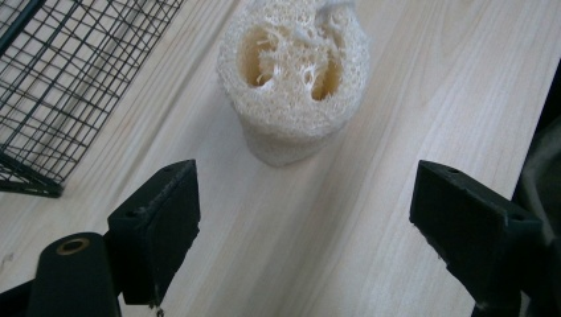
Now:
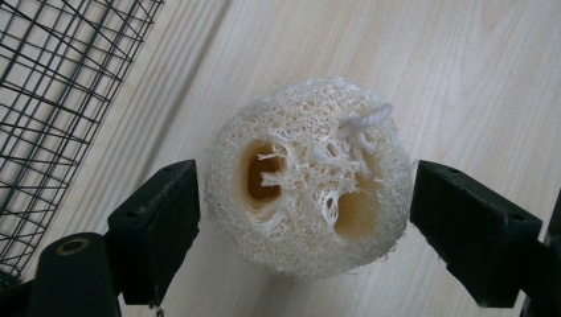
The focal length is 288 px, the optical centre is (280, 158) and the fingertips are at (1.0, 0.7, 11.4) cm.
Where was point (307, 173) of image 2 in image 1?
[291, 48]
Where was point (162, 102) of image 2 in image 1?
[189, 54]
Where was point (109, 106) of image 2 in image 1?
[148, 55]
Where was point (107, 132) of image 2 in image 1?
[144, 75]
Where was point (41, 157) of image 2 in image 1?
[90, 94]
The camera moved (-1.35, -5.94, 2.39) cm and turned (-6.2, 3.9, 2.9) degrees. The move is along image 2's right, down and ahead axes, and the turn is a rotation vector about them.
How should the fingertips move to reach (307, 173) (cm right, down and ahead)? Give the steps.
Match in image 1: (291, 48)
Lens distortion: small
With the camera's turn undone = (291, 48) rotated by (6.2, -3.9, -2.9) degrees = (265, 11)
Parallax in y = 11 - 173 = -162 px
Pixels from centre = 11 - 158 = -147 px
Depth = (focal length · move down - pixels from centre · move ahead) / parallax = (288 · (-5.94) - (-147) · 2.39) / (-162) = (-1710.72 - (-351.33)) / (-162) = -1359.39 / (-162) = 8.4 cm
Right of the camera = (x - centre x) · depth / focal length = (307 - 280) · 8.4 / 288 = 0.8 cm
Down from the camera = (y - centre y) · depth / focal length = (173 - 158) · 8.4 / 288 = 0.4 cm
Offset = (right, down, depth) - fingertips = (0.8, 0.4, 8.4) - (1.0, 0.7, 11.4) = (-0.2, -0.3, -3.0) cm
Between the fingers? maybe
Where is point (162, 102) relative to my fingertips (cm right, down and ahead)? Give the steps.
Match in image 1: (189, 54)
Lens distortion: small
With the camera's turn undone = (189, 54) rotated by (6.2, -3.9, -2.9) degrees = (156, 20)
Parallax in y = 20 - 102 = -82 px
Pixels from centre = 20 - 158 = -138 px
Depth = (focal length · move down - pixels from centre · move ahead) / parallax = (288 · (-5.94) - (-138) · 2.39) / (-82) = (-1710.72 - (-329.82)) / (-82) = -1380.9 / (-82) = 16.8 cm
Right of the camera = (x - centre x) · depth / focal length = (162 - 280) · 16.8 / 288 = -6.9 cm
Down from the camera = (y - centre y) · depth / focal length = (102 - 158) · 16.8 / 288 = -3.3 cm
Offset = (right, down, depth) - fingertips = (-6.9, -3.3, 16.8) - (1.0, 0.7, 11.4) = (-7.9, -4.0, 5.4) cm
Between the fingers? no
